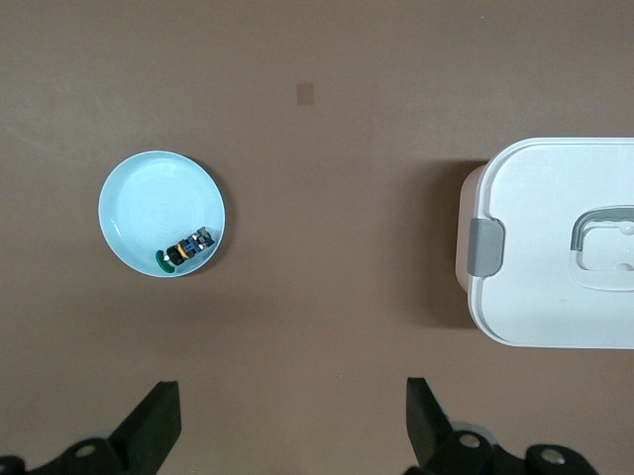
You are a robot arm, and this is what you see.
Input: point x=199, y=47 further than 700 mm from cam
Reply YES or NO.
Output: NO
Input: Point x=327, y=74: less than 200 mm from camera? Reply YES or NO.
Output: NO
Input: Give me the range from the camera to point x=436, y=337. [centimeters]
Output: approx. 60.2 cm
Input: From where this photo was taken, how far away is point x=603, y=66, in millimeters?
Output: approx. 534 mm
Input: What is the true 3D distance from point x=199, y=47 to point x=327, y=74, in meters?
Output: approx. 0.184 m
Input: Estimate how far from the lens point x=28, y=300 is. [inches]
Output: approx. 23.7 in
